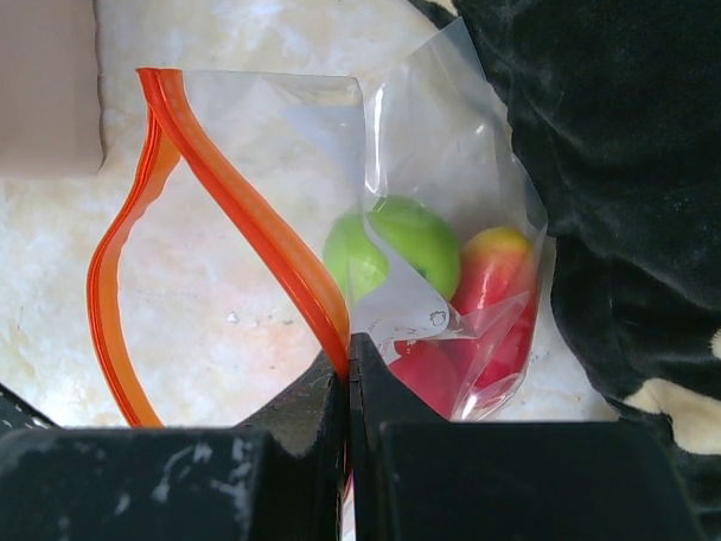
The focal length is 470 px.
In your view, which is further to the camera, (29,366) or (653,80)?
(29,366)

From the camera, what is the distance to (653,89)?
0.17 metres

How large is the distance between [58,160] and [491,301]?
0.29 m

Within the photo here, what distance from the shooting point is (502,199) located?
310 mm

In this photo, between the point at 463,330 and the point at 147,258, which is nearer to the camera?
the point at 463,330

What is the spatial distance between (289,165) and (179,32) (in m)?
0.12

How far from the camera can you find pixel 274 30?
12.89 inches

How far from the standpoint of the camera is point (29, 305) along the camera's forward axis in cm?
37.2

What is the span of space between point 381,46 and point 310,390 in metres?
0.29

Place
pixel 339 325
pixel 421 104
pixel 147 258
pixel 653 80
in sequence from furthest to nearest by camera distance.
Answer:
1. pixel 147 258
2. pixel 421 104
3. pixel 653 80
4. pixel 339 325

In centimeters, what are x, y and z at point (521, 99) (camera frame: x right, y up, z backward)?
(8.8, 9.4, -25.4)

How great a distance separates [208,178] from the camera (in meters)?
0.11

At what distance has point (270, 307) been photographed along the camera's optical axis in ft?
1.15

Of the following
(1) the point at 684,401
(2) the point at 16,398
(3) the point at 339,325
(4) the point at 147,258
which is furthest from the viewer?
(2) the point at 16,398

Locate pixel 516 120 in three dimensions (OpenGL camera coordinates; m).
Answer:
(0.090, 0.086, -0.266)

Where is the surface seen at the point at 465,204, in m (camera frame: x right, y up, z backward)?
(0.072, 0.045, -0.318)

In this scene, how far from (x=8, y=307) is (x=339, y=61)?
32.8 cm

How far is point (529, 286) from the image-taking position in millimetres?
290

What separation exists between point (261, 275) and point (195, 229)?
61mm

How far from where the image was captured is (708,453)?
0.22 meters

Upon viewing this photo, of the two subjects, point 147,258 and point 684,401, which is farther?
point 147,258

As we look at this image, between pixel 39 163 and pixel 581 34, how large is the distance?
0.30 metres

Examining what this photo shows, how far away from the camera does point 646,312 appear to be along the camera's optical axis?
0.743ft
